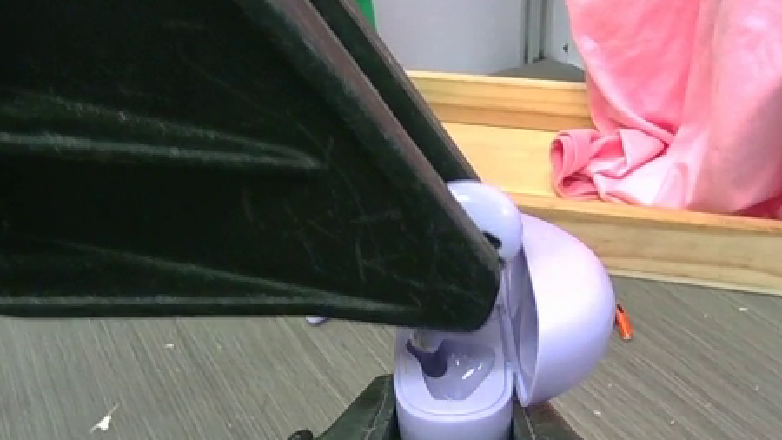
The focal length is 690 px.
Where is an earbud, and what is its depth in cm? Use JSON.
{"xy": [490, 220], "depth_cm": 10.7}
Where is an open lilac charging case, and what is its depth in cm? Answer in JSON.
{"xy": [457, 432], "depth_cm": 11.1}
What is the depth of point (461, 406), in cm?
11.2
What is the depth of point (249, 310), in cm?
10.1
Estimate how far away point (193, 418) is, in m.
0.400
